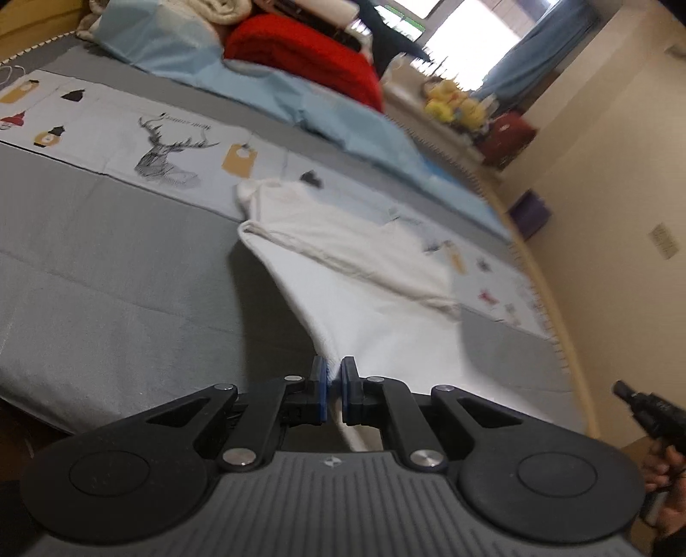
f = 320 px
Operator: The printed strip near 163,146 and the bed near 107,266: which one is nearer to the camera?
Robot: Should be the bed.
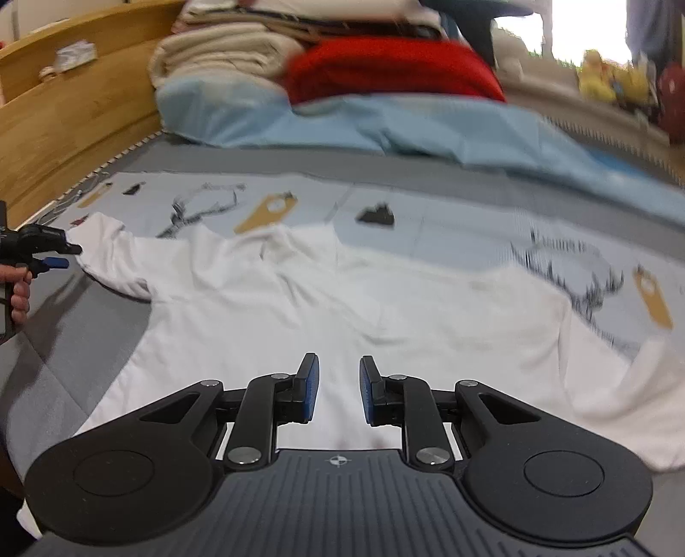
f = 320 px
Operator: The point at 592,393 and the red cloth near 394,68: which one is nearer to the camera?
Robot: Should be the point at 592,393.
